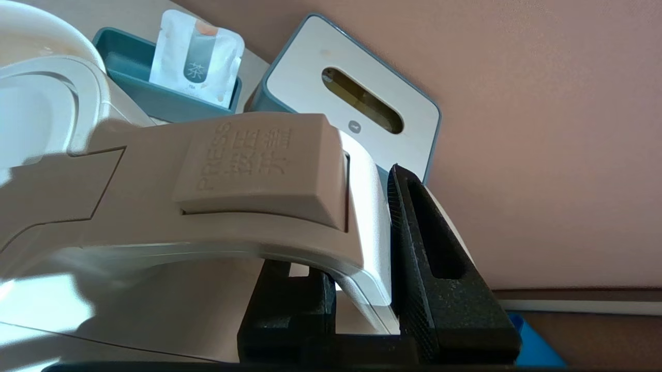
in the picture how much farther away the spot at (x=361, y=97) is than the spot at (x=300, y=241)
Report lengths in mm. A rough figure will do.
233
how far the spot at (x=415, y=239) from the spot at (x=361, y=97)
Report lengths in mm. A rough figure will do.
235
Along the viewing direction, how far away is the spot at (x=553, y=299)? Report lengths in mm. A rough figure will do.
649
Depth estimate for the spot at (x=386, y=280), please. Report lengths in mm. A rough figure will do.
83
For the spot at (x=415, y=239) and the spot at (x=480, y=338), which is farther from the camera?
spot at (x=415, y=239)
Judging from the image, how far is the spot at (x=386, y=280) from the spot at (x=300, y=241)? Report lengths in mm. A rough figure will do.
27
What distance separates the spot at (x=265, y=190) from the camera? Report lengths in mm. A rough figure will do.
68
